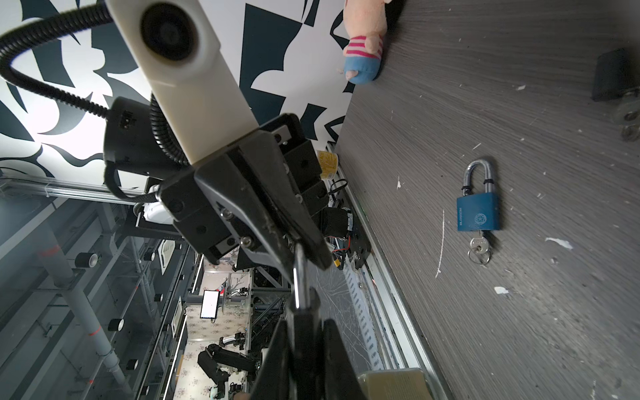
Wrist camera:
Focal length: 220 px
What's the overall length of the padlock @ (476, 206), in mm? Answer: Estimated 73 mm.
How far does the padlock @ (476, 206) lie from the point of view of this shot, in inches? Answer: That's 8.8 in.
